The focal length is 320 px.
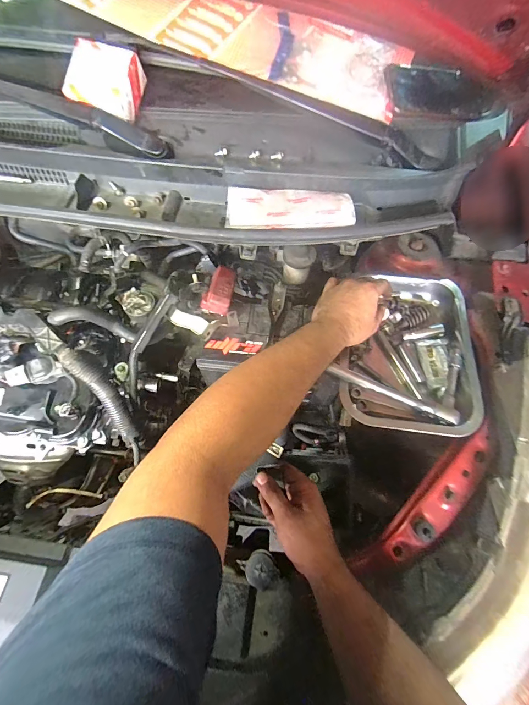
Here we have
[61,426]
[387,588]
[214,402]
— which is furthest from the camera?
[61,426]

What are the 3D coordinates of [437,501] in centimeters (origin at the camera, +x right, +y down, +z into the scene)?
(23.1, 19.9, 42.5)

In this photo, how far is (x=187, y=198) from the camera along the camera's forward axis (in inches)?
20.19

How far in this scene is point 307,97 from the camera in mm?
480

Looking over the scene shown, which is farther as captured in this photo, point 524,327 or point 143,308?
point 143,308

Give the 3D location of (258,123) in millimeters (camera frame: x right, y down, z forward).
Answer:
(-9, -362, 503)

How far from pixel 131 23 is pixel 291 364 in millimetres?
565

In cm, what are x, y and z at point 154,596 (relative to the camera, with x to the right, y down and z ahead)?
(-5.6, 12.5, 16.3)

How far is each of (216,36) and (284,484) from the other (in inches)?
26.15

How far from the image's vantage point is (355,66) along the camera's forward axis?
1.596 ft

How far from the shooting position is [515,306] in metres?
0.462

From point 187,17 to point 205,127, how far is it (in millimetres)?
150

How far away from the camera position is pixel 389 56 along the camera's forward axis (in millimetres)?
497

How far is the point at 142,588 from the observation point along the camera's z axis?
0.164 meters

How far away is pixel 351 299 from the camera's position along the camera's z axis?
40.5 cm

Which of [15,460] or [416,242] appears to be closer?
[416,242]

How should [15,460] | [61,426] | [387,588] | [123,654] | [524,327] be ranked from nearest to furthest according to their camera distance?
[123,654]
[387,588]
[524,327]
[61,426]
[15,460]

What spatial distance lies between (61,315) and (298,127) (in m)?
0.472

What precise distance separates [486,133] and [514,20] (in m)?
0.174

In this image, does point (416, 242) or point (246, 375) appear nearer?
point (246, 375)

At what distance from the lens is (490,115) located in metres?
0.528

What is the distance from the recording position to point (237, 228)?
457 mm

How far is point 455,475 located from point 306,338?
0.935 feet
